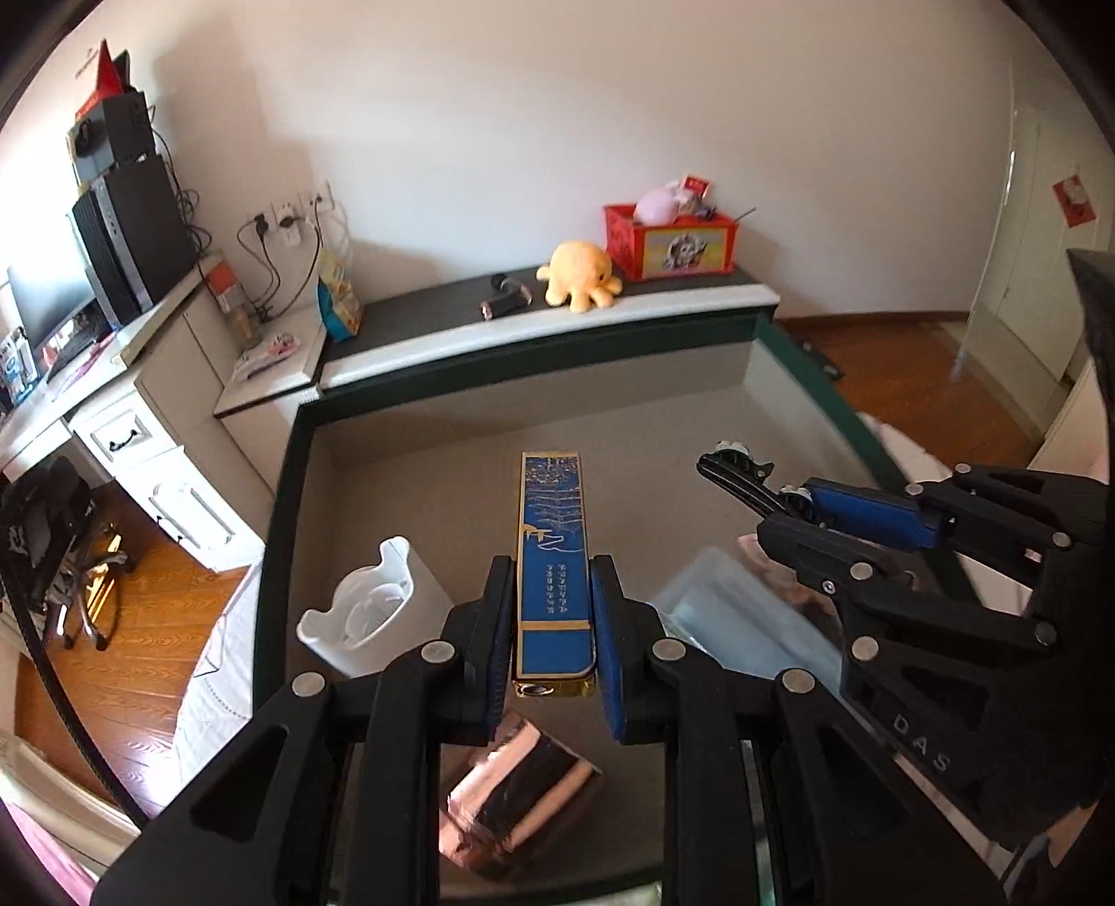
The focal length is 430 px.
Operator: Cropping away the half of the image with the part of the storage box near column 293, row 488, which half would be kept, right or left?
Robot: right
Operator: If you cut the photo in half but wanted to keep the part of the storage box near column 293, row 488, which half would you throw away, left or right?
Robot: right
